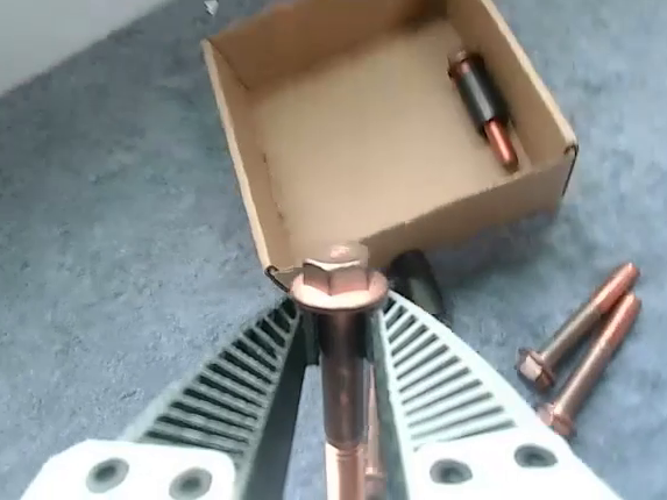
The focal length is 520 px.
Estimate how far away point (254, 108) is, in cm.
33.9
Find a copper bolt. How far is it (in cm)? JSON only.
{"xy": [537, 365], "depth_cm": 23.3}
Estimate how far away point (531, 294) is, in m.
0.260
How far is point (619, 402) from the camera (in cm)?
23.3
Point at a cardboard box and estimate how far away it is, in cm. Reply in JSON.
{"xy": [355, 144], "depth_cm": 31.4}
